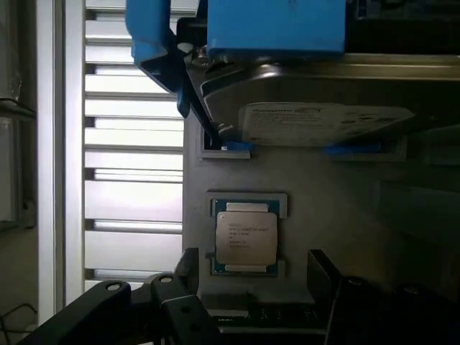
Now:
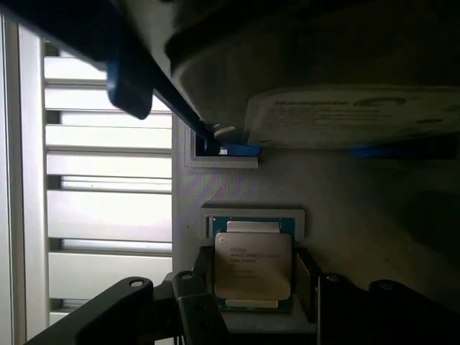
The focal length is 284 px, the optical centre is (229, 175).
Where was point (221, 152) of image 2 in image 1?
[222, 149]
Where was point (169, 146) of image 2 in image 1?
[181, 145]
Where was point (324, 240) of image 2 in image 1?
[303, 217]
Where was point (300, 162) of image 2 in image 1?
[283, 156]
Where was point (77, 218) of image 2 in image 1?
[107, 202]
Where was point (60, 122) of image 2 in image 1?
[94, 126]
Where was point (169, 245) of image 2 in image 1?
[180, 224]
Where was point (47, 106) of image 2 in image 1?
[86, 113]
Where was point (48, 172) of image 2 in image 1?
[86, 165]
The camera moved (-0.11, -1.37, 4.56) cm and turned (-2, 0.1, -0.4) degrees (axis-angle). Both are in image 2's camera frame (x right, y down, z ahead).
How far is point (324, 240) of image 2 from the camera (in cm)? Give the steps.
Match in image 1: (303, 217)
Lens distortion: small
Corrected for the turn = (303, 217) rotated by (2, -0.1, 0.4) degrees = (302, 207)
Parallax in y = 207 - 240 = -33 px
Pixels from centre = 207 - 175 = 32 px
Depth = (focal length * move down - pixels from centre * move ahead) / parallax = (284 * (-1.37) - 32 * 4.56) / (-33) = (-389.08 - 145.92) / (-33) = -535 / (-33) = 16.2 cm
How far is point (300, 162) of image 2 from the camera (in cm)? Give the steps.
Match in image 1: (283, 156)
Lens distortion: small
Corrected for the turn = (283, 156) rotated by (2, -0.1, 0.4) degrees = (283, 146)
Parallax in x = 283 - 300 = -17 px
Pixels from centre = 283 - 229 = 54 px
Depth = (focal length * move right - pixels from centre * move ahead) / parallax = (284 * (-0.11) - 54 * 4.56) / (-17) = (-31.24 - 246.24) / (-17) = -277.48 / (-17) = 16.3 cm
